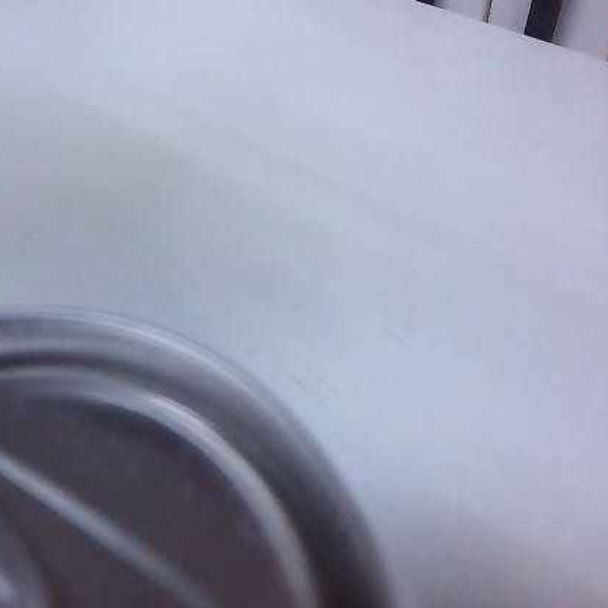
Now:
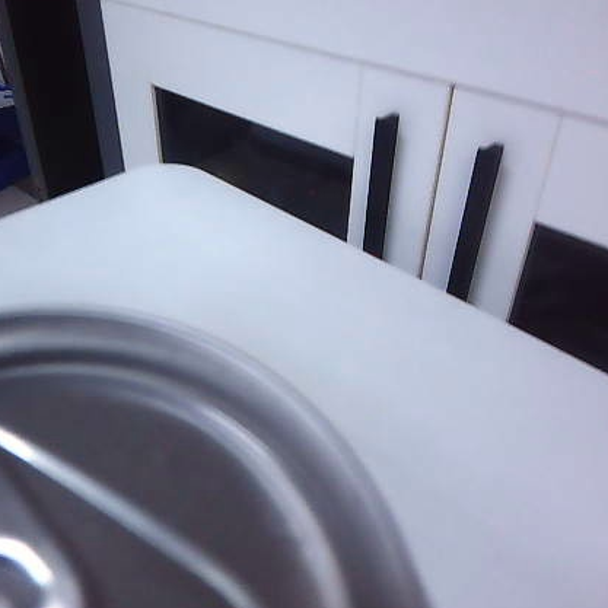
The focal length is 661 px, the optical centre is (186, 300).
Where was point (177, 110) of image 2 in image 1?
out of view
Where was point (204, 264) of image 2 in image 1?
[193, 26]
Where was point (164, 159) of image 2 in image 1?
out of view
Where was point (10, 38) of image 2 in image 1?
out of view
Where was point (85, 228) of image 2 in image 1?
[40, 0]
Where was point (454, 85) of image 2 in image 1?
out of view
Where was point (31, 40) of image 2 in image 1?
out of view
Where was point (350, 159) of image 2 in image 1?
out of view
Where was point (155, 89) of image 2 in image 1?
out of view
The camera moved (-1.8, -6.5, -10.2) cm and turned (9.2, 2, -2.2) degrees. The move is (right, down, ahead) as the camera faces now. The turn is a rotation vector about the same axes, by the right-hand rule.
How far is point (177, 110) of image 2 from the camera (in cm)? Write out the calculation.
Match in image 1: out of view, so can't triangulate
Estimated depth ≈ 67.1 cm
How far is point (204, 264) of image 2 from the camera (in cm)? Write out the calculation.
Match in image 1: (193, 26)
Lens distortion: small
Without the rotation = (193, 26) rotated by (-9.2, -2, 2.2) degrees = (178, 144)
Shift in y = 144 - 264 = -120 px
Pixels from centre = 144 - 300 = -156 px
Depth = (focal length * move down - pixels from centre * move ahead) / shift = (661 * (-6.5) - (-156) * (-10.2)) / (-120) = (-4296.5 - 1591.2) / (-120) = -5887.7 / (-120) = 49.1 cm
